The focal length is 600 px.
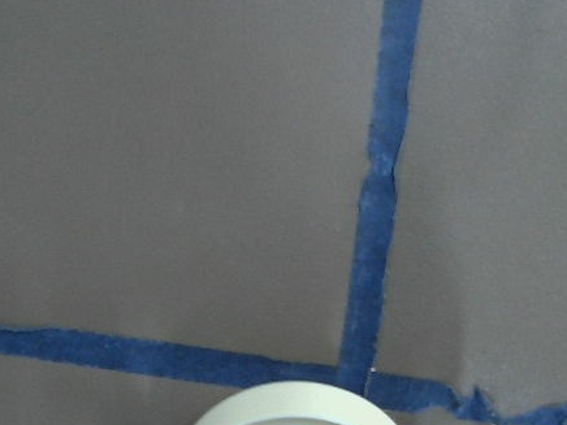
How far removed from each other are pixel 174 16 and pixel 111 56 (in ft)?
0.07

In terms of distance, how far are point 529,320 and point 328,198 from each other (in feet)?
0.21

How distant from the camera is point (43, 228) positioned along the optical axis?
0.550 feet

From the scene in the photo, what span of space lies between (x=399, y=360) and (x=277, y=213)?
0.175 ft

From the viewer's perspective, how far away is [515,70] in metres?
0.17

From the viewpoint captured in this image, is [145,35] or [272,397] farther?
[145,35]

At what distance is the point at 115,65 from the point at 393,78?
0.08 m

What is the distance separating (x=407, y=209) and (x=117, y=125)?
84 mm

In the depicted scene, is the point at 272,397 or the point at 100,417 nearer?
the point at 272,397

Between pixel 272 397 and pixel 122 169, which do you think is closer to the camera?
pixel 272 397

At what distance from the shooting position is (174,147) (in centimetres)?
16.7

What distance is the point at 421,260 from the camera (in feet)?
0.56

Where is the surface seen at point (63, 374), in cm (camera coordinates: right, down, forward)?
(-6.2, 4.6, 16.9)

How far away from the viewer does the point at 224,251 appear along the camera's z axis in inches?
6.64

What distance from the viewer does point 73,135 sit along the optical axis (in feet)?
0.55

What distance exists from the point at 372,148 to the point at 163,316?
75 mm

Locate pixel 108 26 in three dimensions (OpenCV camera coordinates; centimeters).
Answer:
(-4.8, -5.2, 16.5)

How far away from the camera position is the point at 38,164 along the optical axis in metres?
0.17

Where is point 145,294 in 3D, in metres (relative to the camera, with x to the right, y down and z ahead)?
(-0.039, 0.023, 0.169)

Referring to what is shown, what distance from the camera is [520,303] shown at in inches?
6.70

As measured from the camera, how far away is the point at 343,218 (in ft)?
0.55
